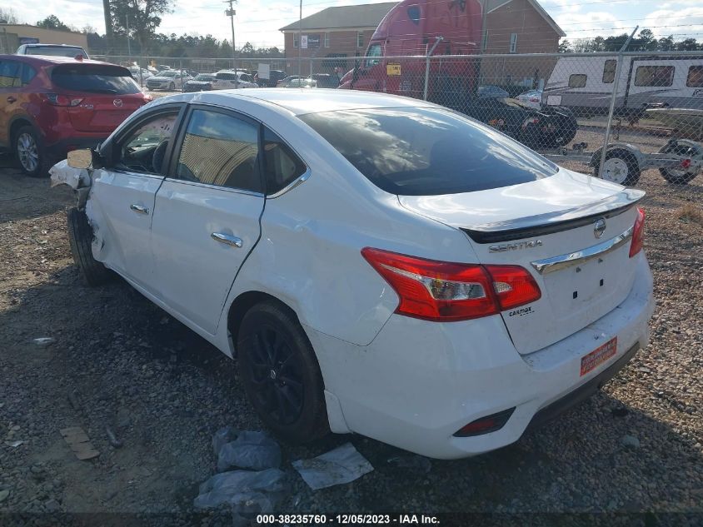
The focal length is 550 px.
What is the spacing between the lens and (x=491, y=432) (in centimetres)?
211

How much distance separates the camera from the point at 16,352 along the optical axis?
11.9 feet

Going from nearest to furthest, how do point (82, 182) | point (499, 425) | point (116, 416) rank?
point (499, 425), point (116, 416), point (82, 182)

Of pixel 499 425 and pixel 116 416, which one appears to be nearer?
pixel 499 425

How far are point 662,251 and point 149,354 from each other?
5.10 m

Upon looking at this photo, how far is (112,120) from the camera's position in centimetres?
851

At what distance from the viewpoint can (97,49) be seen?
165 ft

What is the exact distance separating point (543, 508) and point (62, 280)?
4.31 m

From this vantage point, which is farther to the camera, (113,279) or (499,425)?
(113,279)

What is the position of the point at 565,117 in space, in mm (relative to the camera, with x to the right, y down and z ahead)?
(4600, -3126, 11856)

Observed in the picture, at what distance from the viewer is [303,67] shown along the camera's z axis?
1633 inches

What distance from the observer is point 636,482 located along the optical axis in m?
2.54

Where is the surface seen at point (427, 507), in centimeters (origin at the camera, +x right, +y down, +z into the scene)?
(33, 106, 241)

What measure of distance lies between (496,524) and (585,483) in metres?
0.53

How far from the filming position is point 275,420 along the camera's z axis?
2.79 metres

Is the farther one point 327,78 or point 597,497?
point 327,78

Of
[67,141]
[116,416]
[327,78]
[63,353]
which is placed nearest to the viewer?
[116,416]

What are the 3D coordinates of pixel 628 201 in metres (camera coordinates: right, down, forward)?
(1.28, -0.29, 2.56)

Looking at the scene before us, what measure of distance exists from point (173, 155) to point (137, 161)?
78 cm

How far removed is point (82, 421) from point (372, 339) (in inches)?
72.4

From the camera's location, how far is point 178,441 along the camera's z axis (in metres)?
2.84

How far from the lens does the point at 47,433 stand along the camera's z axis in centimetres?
286

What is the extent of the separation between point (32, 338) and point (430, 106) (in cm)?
312
